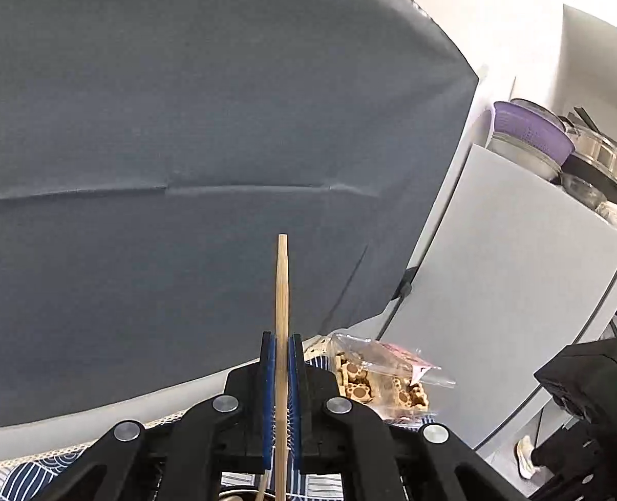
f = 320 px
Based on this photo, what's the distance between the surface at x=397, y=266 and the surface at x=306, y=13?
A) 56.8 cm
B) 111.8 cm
A
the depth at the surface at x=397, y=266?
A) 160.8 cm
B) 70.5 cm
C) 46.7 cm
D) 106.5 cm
B
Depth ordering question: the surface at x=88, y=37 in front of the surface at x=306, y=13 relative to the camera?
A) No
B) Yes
B
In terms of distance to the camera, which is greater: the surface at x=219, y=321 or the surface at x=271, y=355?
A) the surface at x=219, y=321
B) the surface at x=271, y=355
A
